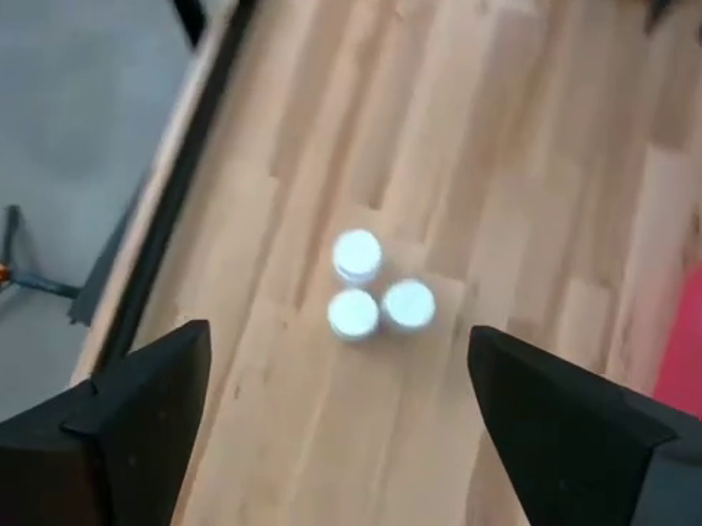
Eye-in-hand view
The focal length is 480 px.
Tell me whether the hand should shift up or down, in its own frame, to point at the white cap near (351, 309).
down
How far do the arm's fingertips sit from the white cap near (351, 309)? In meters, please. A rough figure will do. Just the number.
0.26
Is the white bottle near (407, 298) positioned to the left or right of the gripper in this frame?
right
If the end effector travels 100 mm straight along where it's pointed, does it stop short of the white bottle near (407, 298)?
Yes.
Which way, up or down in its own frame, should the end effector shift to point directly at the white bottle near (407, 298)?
down
